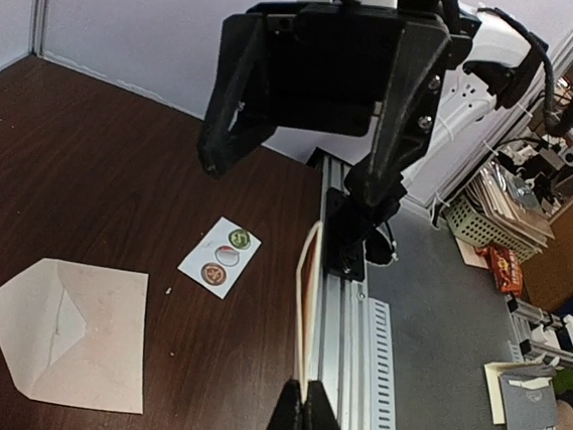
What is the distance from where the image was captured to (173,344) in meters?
0.330

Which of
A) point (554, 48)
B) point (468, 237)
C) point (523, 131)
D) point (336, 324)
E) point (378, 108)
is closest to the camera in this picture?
point (378, 108)

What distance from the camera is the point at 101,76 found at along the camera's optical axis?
24.92 inches

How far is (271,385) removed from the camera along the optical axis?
0.344 m

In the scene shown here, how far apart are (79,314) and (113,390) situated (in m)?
0.087

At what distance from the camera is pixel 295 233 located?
52.3 centimetres

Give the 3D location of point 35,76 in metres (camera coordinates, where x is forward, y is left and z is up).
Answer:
(0.504, 0.493, 0.272)

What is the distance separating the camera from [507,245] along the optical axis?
0.714 m

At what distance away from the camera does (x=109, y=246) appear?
37.2cm

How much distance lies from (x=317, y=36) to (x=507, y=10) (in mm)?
570

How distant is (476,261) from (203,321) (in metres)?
0.635

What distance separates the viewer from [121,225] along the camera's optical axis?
398 millimetres

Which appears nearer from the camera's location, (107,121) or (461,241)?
(107,121)

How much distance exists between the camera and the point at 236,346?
35.9cm

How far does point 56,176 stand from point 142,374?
0.961 feet

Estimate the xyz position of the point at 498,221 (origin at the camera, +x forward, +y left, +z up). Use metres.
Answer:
(0.631, -0.456, -0.012)

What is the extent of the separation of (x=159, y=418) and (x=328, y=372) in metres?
0.206

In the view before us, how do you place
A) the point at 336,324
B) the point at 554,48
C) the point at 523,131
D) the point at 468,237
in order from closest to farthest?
the point at 336,324 < the point at 554,48 < the point at 523,131 < the point at 468,237

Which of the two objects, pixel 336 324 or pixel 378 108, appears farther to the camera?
pixel 336 324

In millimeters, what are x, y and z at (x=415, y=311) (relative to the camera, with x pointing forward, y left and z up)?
(513, -210, -158)

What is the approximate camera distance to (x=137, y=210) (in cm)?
42.4

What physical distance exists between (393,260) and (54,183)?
55.1 cm

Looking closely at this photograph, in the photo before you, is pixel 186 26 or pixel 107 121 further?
pixel 186 26
